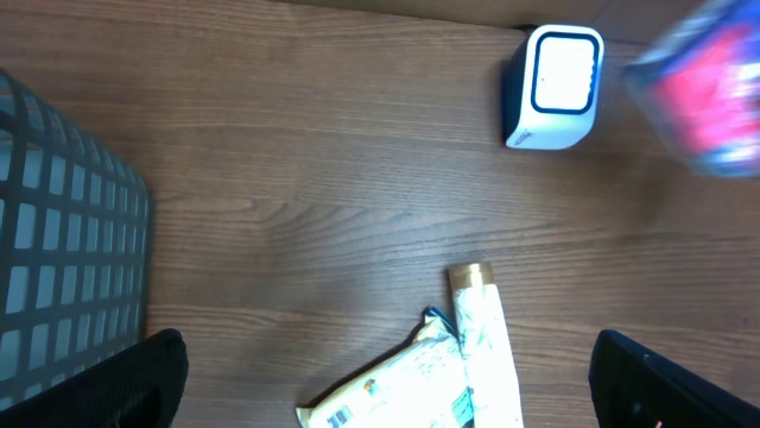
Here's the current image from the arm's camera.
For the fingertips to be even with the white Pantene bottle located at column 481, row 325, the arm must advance 24 centimeters.
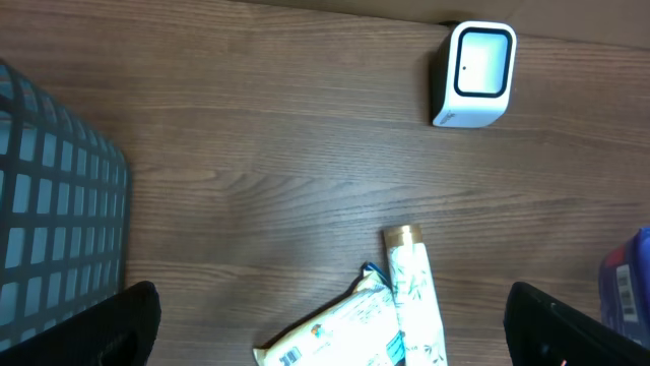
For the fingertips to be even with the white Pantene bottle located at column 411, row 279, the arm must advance 24 centimeters.
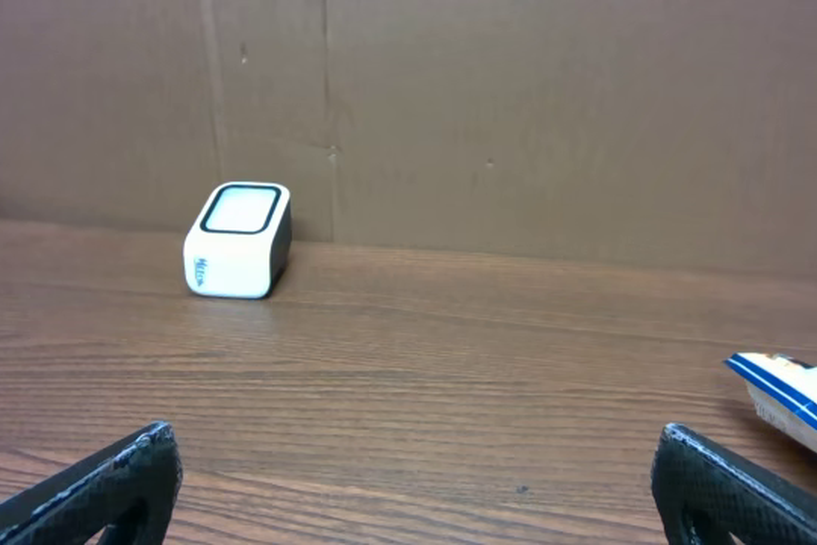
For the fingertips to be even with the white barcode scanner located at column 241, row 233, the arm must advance 40 centimeters.
